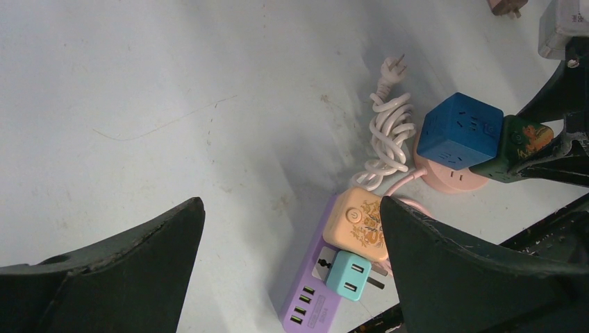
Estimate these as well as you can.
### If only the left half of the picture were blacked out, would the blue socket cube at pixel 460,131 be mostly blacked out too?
no

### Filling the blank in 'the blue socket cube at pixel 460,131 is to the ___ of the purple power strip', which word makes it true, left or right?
right

